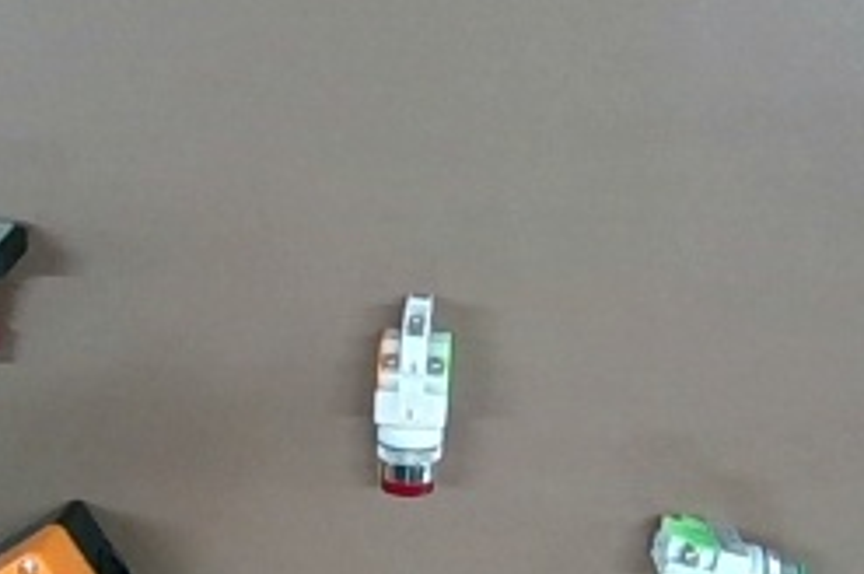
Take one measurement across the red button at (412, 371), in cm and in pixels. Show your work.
True size ≈ 8.5 cm
Edge pixels: (404, 496), (418, 297)
Size in the image = √((418 − 404)² + (496 − 297)²) = 199 px
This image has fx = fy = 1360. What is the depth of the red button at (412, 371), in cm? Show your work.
Distance from the camera = focal length × true size / size in the image = 1360 × 8.5 / 199 = 58.1 cm
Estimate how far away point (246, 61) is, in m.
0.584
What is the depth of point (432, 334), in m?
0.579
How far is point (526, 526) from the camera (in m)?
0.608
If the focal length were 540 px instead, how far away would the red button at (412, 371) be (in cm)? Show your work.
Distance from the camera = focal length × true size / size in the image = 540 × 8.5 / 199 = 23.1 cm
